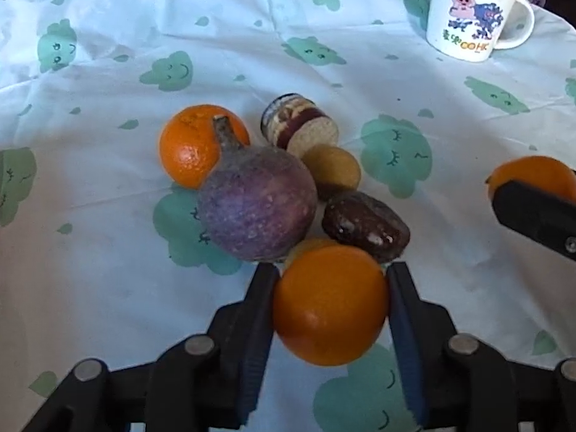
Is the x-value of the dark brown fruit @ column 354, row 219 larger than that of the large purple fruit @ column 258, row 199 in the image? yes
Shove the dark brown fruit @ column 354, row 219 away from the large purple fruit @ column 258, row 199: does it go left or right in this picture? right
